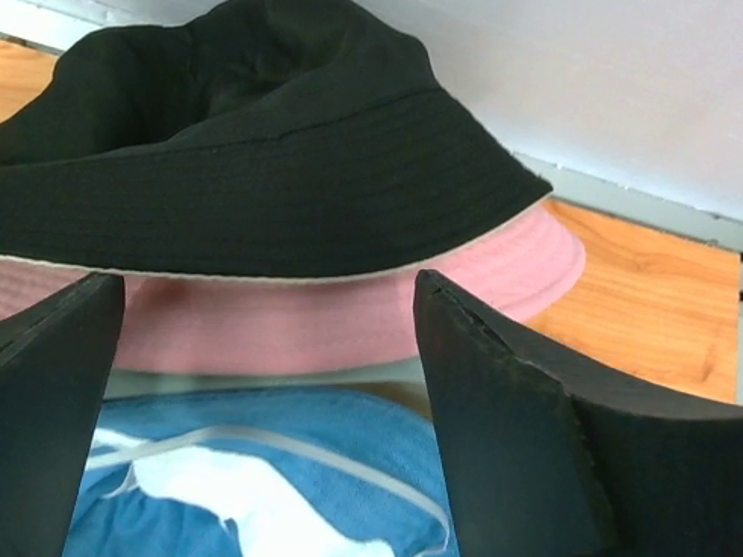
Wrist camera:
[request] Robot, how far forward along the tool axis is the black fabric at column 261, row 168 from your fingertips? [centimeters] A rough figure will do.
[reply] About 6 cm
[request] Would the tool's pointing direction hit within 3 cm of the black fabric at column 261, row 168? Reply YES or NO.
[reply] YES
